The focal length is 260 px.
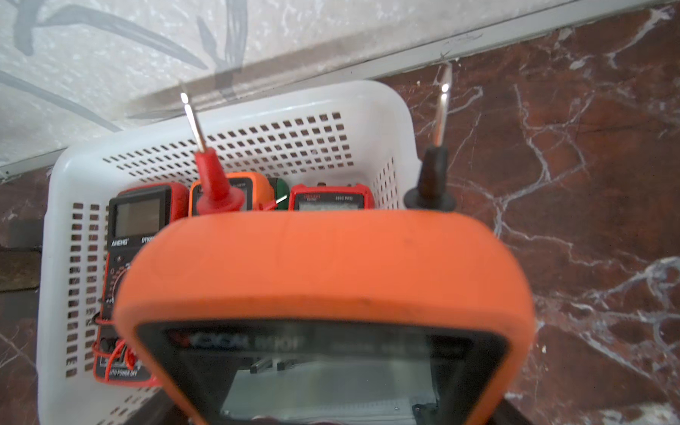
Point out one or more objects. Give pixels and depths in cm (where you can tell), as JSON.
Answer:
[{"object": "orange multimeter", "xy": [324, 273]}, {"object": "white perforated basket", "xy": [245, 119], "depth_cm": 20.7}]

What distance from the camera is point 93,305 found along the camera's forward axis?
0.824ft

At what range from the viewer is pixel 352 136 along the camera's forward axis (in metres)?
0.23

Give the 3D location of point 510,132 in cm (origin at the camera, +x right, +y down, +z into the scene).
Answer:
(16.7, -7.4, 26.5)

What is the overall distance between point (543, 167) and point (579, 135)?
0.04 m

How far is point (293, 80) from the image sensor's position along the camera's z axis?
1.090ft

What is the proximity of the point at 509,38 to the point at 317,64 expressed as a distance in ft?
0.67

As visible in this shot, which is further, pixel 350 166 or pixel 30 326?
pixel 30 326

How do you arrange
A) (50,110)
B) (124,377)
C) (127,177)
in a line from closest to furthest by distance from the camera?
1. (124,377)
2. (127,177)
3. (50,110)

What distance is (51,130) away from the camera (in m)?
0.36

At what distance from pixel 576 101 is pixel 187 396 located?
0.35 meters

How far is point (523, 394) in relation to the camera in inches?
9.42

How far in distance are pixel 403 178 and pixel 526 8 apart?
262 mm

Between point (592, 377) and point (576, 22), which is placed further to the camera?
point (576, 22)

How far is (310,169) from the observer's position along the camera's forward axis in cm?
27.6

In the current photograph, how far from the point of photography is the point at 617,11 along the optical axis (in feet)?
0.87

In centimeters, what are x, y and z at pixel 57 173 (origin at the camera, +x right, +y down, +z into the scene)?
(-28.3, -3.6, 23.9)

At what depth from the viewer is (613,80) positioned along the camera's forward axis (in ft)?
0.83
